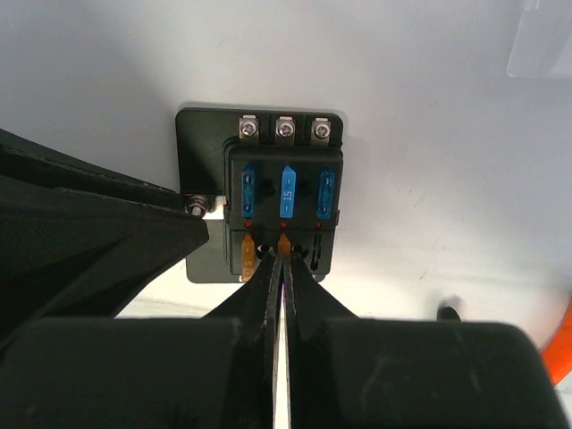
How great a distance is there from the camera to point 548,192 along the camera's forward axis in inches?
6.91

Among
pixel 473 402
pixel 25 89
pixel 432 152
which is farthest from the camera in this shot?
pixel 432 152

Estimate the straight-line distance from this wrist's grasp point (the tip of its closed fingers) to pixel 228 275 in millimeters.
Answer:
38

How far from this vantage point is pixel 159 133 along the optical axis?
0.478ft

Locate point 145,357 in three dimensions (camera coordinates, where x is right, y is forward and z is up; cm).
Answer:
(-1.3, 3.1, -1.3)

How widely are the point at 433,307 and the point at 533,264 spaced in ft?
0.195

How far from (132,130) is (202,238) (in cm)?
5.3

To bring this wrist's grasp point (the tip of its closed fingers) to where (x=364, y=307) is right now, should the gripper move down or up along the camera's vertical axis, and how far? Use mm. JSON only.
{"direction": "down", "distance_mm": 32}

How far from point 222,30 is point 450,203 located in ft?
0.425

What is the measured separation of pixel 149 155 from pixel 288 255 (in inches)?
2.88

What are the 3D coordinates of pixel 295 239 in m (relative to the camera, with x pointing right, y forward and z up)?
(0.003, 0.151, -0.009)

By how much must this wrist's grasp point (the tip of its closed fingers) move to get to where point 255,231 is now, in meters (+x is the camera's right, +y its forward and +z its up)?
(-0.008, -0.001, 0.012)

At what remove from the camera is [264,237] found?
0.489ft

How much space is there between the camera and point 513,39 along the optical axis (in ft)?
0.467

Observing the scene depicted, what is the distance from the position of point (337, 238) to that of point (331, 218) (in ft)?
0.101

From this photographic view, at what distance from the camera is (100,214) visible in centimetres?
10.1

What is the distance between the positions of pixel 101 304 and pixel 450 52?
16.2cm

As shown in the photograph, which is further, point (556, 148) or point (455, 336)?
point (556, 148)

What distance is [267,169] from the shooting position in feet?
0.451

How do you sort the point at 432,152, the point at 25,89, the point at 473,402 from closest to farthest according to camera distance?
the point at 473,402
the point at 25,89
the point at 432,152

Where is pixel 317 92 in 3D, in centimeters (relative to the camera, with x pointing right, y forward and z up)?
(1.2, 14.5, 5.1)

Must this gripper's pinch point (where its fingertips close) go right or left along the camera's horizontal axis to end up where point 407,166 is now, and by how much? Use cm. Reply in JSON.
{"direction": "right", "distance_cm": 6.1}

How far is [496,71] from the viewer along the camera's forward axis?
14.8 centimetres

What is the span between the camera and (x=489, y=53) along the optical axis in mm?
144

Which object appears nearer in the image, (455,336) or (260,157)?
(455,336)

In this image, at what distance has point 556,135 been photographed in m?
0.163
